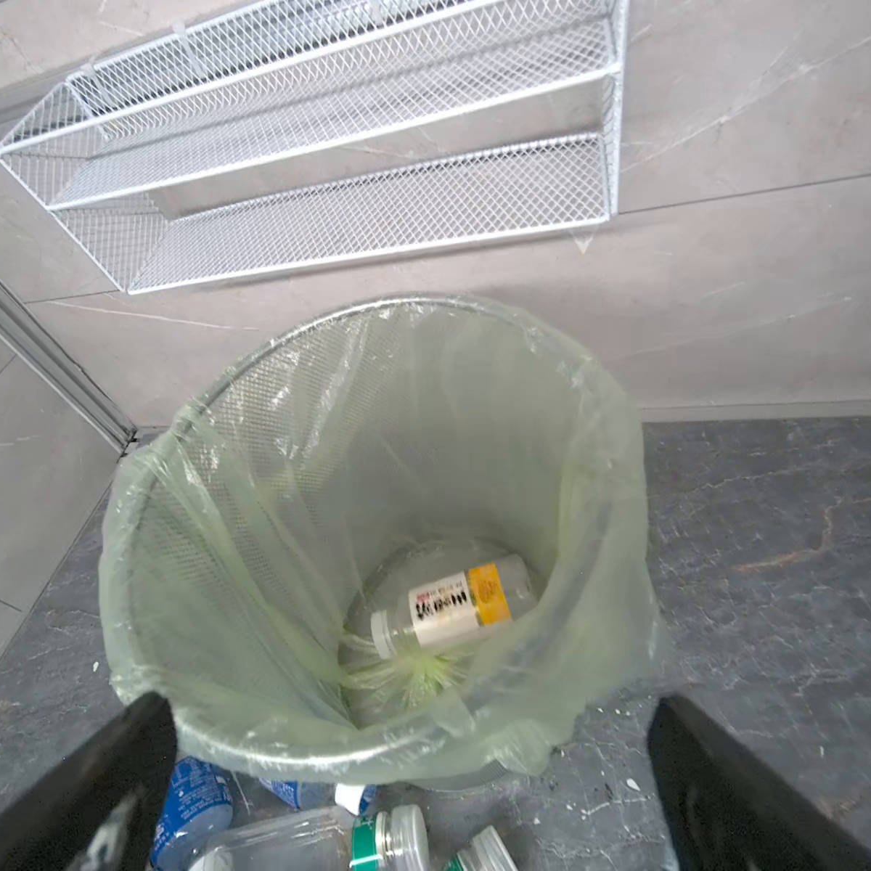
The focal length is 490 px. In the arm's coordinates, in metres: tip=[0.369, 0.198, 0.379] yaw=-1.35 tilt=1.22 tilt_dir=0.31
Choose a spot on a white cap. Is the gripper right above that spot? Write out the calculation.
White cap: pixel (384, 655)
Where the gripper would land: (531, 857)
Offset right in the image ≈ -0.109 m
Offset up in the image ≈ 0.137 m
Image right, in the arm's axes = (cos(yaw), sin(yaw)) = (cos(-1.35), sin(-1.35)) = (0.219, -0.976)
Image up, in the arm's axes = (-sin(yaw), cos(yaw)) = (0.976, 0.219)
Move = offset right × image right + offset up × image up = -0.109 × (0.219, -0.976) + 0.137 × (0.976, 0.219) = (0.110, 0.136) m
Target = tip + move = (0.369, 0.198) + (0.110, 0.136) = (0.479, 0.334) m
Distance to move = √(0.110² + 0.136²) = 0.175 m
Lined up (within 0.02 m)? 0.175 ≥ 0.02, so no
